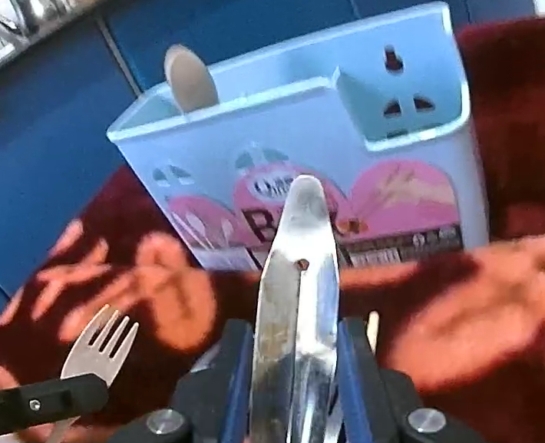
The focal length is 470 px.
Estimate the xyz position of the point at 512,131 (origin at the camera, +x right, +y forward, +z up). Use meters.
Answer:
(0.156, 0.274, 0.058)

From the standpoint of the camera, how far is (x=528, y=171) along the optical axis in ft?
0.82

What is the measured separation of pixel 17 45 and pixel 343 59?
1.870 ft

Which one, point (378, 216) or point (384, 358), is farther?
point (378, 216)

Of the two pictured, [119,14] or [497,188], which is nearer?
[497,188]

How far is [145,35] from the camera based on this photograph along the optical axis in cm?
69.7

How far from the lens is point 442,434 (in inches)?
2.87

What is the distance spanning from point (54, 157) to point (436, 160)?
2.107ft

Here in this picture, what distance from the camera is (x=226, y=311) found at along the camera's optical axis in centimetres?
25.9

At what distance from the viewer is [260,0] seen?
0.78 meters

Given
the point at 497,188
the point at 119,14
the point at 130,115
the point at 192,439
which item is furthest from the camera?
the point at 119,14

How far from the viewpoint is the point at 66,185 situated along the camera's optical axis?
0.70 metres

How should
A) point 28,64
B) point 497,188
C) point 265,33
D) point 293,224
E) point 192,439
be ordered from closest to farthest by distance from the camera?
point 192,439 < point 293,224 < point 497,188 < point 28,64 < point 265,33

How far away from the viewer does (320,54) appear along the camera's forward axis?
0.795 feet

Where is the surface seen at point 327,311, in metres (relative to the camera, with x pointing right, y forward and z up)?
(0.015, 0.125, -0.024)

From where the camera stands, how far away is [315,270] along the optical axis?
0.425 ft

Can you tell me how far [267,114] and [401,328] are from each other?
0.365 ft

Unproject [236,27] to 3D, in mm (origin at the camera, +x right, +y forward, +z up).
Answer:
(-65, 775, 339)

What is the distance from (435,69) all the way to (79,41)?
60.4 cm

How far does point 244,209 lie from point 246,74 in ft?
0.27

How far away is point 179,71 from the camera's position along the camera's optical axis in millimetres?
209

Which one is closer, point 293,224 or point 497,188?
point 293,224

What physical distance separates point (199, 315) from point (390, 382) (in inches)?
7.31
